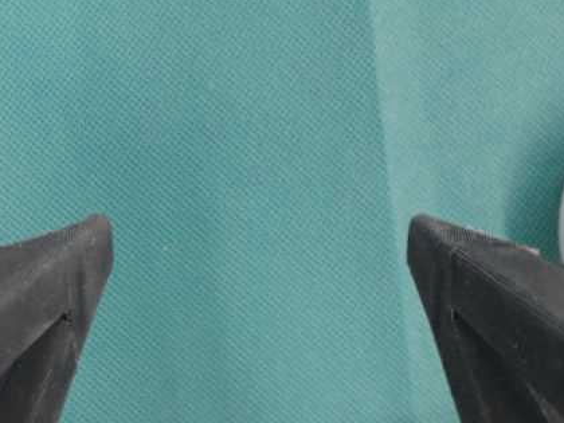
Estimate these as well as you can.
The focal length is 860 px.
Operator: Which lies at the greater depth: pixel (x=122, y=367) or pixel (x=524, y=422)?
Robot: pixel (x=122, y=367)
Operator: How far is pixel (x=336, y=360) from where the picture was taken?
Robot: approximately 0.222 meters
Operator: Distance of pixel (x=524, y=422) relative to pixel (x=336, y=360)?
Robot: approximately 0.095 meters
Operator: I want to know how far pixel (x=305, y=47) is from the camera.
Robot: approximately 0.220 meters
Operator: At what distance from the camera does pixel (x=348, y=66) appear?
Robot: approximately 0.221 meters
